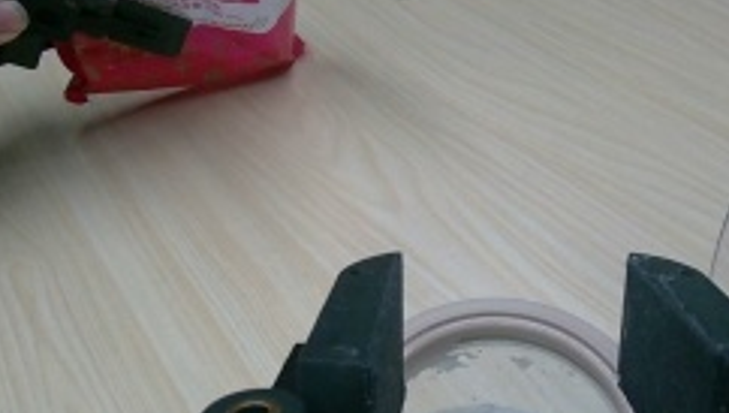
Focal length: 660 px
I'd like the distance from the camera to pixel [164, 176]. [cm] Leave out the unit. 37.9
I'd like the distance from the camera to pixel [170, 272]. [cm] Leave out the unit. 32.4
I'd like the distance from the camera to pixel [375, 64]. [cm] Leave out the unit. 43.9
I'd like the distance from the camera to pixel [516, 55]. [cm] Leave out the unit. 42.8
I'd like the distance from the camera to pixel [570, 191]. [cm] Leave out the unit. 32.8
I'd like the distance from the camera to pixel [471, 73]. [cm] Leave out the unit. 41.8
